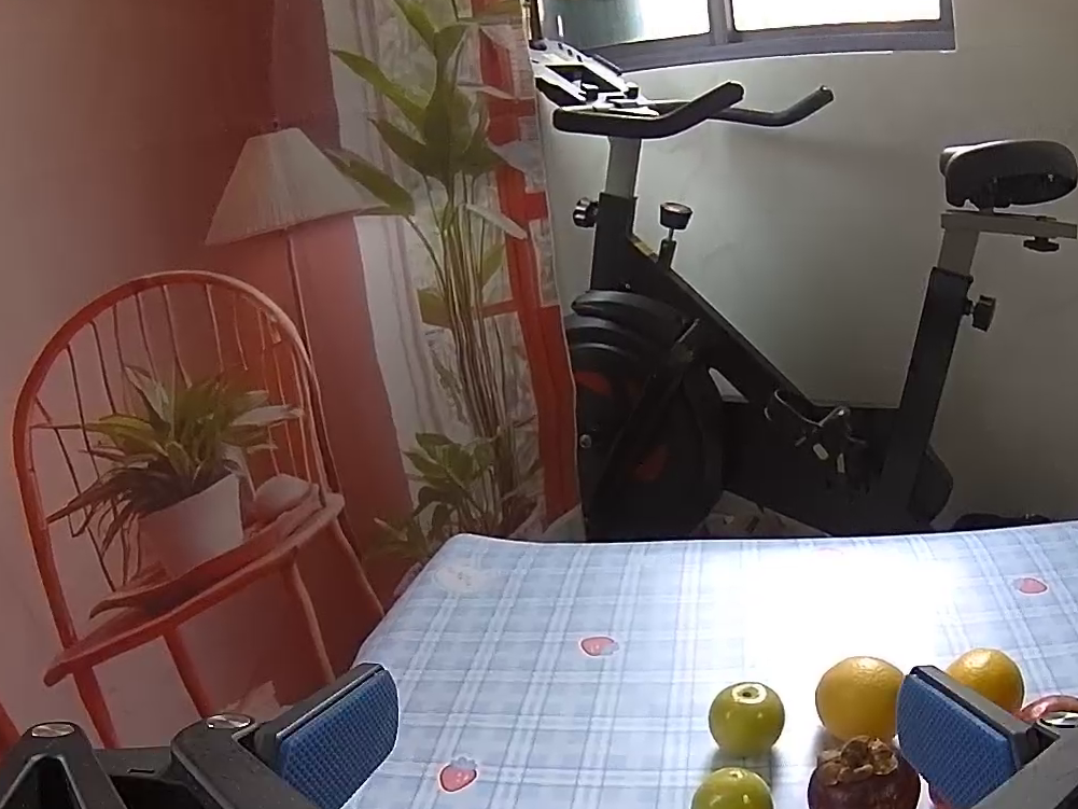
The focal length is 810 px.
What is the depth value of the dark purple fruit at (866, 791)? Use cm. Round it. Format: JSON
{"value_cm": 38}

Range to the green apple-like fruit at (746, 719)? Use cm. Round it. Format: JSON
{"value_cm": 46}

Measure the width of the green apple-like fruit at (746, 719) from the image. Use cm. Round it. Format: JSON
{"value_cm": 5}

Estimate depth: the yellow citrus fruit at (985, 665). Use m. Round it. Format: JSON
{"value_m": 0.45}

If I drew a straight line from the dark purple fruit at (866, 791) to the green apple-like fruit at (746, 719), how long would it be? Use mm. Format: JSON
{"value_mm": 98}

